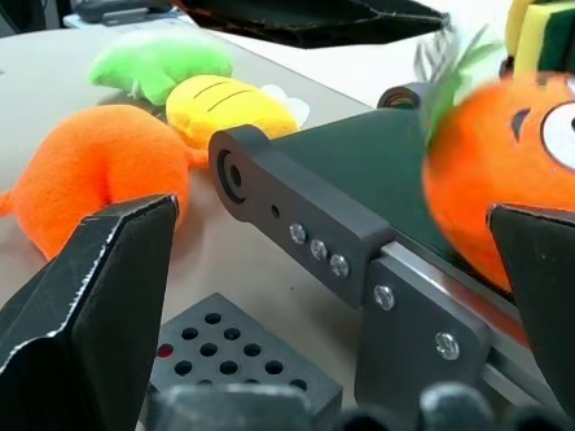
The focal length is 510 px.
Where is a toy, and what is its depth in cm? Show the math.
Location: (109, 155)
Endpoints: (45, 255), (163, 124)
Apparent size = √((163 - 45)² + (255 - 124)²) = 176 px
Physical size ≈ 9.0 cm
Distance from the camera = focal length · physical size / apparent size = 510 · 9.0 / 176 = 26.1 cm
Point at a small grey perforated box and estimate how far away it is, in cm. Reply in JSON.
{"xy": [213, 344], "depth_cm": 17.4}
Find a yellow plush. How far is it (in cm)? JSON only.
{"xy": [205, 105], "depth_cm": 32.3}
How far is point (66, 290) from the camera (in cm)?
6.2
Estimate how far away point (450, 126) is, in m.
0.151
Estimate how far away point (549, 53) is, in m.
0.466
